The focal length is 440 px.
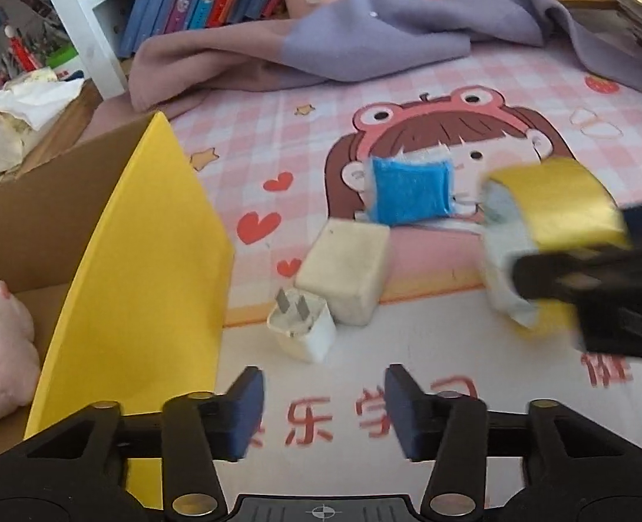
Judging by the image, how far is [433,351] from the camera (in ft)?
0.73

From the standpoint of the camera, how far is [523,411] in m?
0.19

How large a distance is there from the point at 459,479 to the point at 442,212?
225 millimetres

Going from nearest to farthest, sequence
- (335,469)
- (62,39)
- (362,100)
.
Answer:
(335,469), (362,100), (62,39)

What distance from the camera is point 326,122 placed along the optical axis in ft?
1.27

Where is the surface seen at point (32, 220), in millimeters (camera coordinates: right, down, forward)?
(-209, -30, 268)

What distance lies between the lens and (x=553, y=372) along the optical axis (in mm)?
196

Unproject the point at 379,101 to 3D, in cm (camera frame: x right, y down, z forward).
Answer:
(5.4, -15.0, 39.2)

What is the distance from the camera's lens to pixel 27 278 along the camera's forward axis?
31.5 cm

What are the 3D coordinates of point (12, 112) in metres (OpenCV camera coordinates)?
(-0.311, -0.151, 0.346)

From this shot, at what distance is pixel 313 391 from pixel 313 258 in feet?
0.24

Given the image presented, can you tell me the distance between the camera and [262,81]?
0.45 metres

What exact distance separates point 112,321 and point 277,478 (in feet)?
0.36

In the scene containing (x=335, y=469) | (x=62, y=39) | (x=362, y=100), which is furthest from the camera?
(x=62, y=39)

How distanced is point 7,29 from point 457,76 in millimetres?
612

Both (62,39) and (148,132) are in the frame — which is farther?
(62,39)

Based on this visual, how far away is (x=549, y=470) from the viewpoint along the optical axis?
63mm

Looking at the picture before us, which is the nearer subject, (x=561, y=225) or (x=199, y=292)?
(x=561, y=225)

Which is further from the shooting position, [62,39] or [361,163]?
[62,39]

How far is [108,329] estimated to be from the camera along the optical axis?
0.15m

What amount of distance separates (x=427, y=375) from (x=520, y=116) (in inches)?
9.75

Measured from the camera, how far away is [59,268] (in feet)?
1.01

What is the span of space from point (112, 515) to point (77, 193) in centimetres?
24.9
